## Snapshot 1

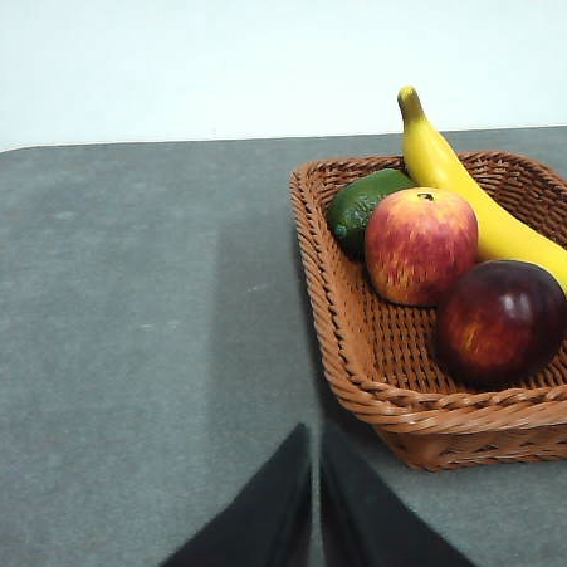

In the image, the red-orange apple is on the right.
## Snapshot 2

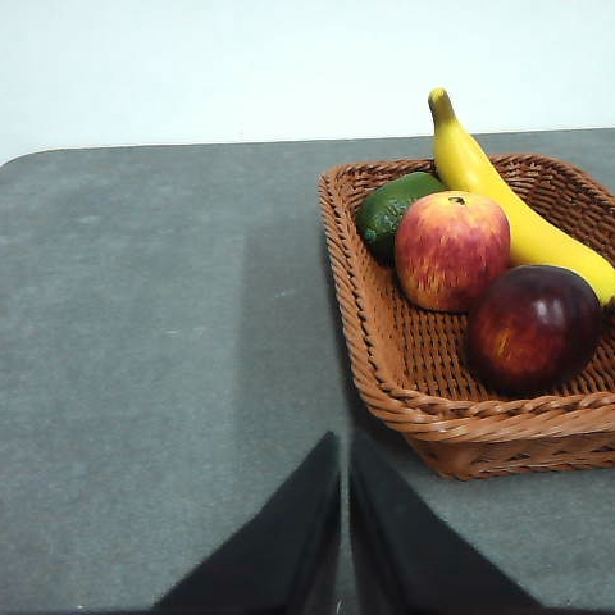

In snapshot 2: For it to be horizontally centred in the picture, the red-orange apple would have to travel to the left.
